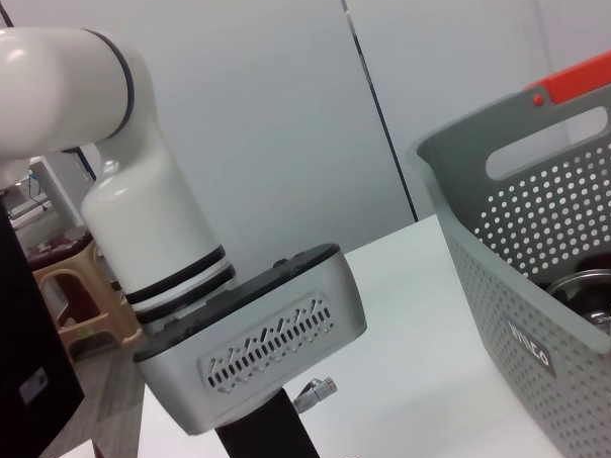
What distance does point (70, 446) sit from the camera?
202.2 centimetres

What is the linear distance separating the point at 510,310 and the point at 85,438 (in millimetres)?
1964

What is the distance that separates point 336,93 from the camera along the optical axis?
823 mm

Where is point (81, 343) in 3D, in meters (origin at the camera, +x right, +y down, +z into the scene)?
(-0.979, 0.500, 2.710)

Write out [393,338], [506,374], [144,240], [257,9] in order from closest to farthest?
1. [144,240]
2. [506,374]
3. [393,338]
4. [257,9]

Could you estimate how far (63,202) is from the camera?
369.9 cm

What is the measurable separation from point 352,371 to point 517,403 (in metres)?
0.162

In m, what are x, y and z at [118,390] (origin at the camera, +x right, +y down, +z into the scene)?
(-0.669, 0.581, 2.220)

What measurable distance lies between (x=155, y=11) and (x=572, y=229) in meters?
0.537

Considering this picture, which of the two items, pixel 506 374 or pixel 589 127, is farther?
pixel 589 127

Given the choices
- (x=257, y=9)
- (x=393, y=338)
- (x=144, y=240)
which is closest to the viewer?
(x=144, y=240)

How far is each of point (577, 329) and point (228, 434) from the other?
6.85 inches

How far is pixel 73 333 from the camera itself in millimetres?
2546

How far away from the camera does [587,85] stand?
510 millimetres

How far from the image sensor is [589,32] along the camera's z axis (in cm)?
74.8

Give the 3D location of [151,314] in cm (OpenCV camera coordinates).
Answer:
(-8.0, 4.5, 31.9)

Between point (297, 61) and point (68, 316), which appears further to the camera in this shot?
point (68, 316)

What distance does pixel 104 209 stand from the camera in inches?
12.33

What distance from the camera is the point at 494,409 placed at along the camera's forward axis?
0.467 meters

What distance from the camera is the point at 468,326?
570 millimetres

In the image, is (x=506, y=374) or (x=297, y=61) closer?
(x=506, y=374)

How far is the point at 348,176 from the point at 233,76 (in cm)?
20.9

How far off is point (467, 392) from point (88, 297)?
2.347m
